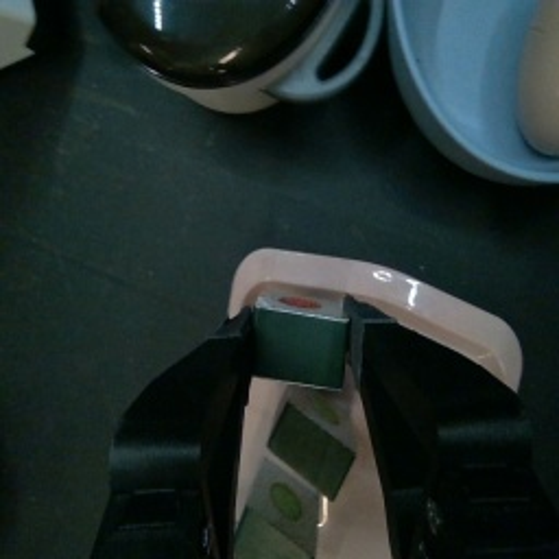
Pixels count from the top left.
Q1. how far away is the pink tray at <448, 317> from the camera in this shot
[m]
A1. About 0.167 metres from the camera.

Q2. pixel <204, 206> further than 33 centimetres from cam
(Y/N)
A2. N

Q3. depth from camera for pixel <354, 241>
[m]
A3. Roughly 0.180 metres.

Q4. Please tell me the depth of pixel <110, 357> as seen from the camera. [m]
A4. Depth: 0.204 metres.

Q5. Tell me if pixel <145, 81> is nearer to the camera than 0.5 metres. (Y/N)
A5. Y

